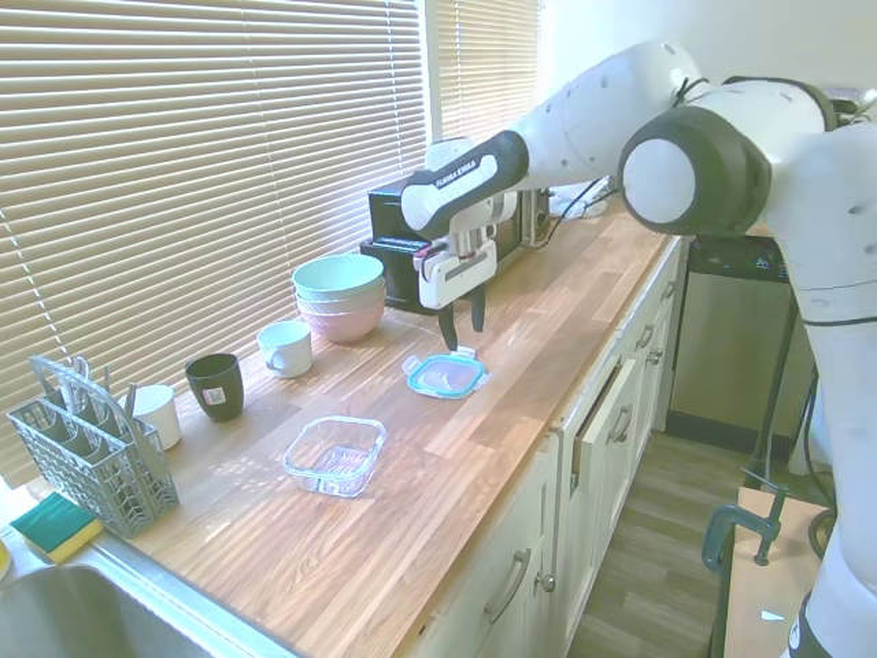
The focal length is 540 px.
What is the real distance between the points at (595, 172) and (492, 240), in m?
0.384
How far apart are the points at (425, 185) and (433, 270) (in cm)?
16.5
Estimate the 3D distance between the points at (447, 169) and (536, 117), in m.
0.135
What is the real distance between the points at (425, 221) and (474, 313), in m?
0.304
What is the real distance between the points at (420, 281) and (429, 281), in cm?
1.9
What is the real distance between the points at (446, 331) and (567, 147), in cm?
43.4
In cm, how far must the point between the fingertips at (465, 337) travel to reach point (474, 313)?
5.2
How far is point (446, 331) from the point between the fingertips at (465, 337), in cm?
6.4
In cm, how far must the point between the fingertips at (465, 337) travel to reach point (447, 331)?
6.5
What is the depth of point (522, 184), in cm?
61.3
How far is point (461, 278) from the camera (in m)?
0.907
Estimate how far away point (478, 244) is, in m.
0.888
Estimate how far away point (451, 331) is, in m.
0.923
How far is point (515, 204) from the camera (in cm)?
78.6
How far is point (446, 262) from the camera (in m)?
0.865
